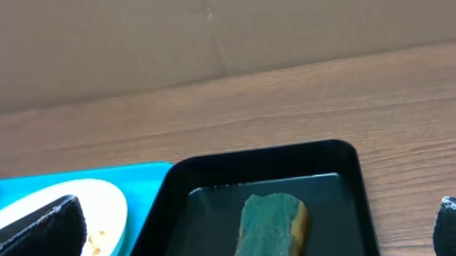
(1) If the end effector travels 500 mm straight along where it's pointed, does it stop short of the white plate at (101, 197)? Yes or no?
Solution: no
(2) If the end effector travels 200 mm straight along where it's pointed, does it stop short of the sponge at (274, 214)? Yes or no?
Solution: no
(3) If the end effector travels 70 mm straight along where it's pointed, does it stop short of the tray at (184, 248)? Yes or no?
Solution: yes
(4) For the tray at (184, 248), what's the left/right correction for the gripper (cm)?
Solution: 6.6 to the left
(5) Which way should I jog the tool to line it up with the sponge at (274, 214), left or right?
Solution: right
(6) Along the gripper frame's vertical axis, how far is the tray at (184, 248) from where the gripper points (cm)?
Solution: 19.7 down
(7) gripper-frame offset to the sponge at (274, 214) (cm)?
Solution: 1.3 to the right; 15.1 down; 15.5 forward
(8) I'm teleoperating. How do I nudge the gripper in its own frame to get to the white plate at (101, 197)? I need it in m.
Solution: 0.167 to the left; 0.200 down; 0.226 forward
